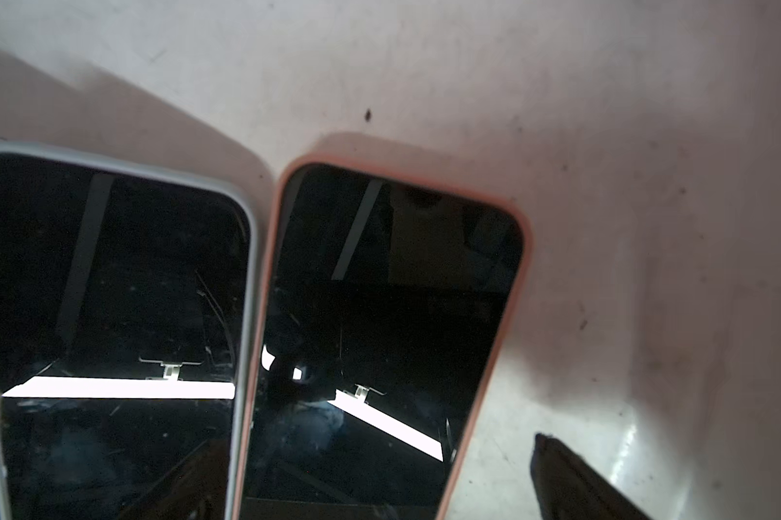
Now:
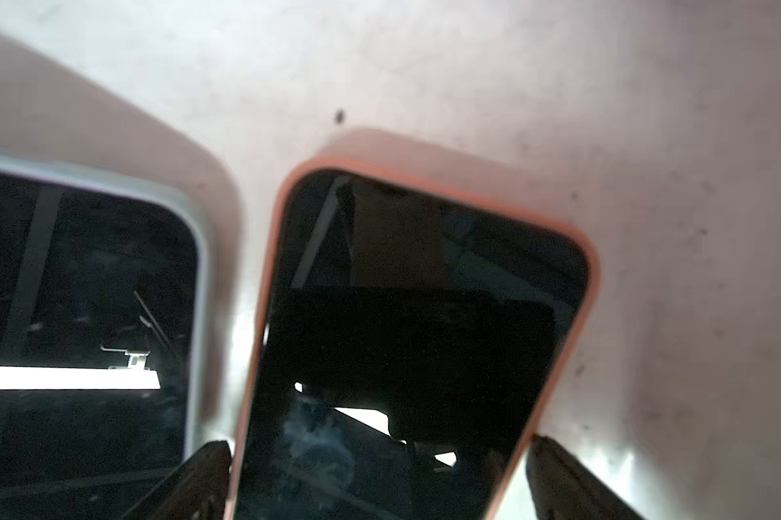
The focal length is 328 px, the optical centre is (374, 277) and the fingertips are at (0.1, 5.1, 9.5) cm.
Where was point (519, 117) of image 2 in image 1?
[512, 105]
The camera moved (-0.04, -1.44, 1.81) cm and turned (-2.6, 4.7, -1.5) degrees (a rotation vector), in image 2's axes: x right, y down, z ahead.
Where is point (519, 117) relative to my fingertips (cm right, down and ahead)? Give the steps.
In image 1: (512, 105)
Lens distortion: small
Corrected for the turn = (512, 105) rotated by (2.6, -4.7, 1.5) degrees = (489, 95)
Parallax in x = 489 - 519 = -30 px
Pixels from centre = 489 - 374 = 115 px
Depth = (focal length × move right - pixels from centre × move ahead) / parallax = (328 × (-0.04) - 115 × 1.81) / (-30) = (-13.12 - 208.15) / (-30) = -221.27 / (-30) = 7.4 cm
Right of the camera ≈ 3.3 cm
Down from the camera ≈ -3.4 cm
Offset = (right, down, depth) - fingertips = (3.3, -3.4, 7.4) - (0.1, 5.1, 9.5) = (3.2, -8.5, -2.1) cm
Between the fingers? no
